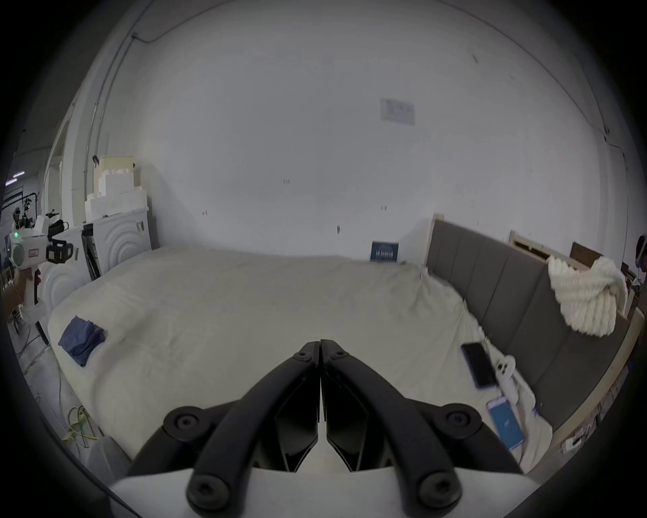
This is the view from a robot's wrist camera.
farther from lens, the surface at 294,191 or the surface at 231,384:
surface at 294,191
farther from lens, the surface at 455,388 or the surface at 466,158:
surface at 466,158
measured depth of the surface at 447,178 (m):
1.008
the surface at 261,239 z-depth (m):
1.250
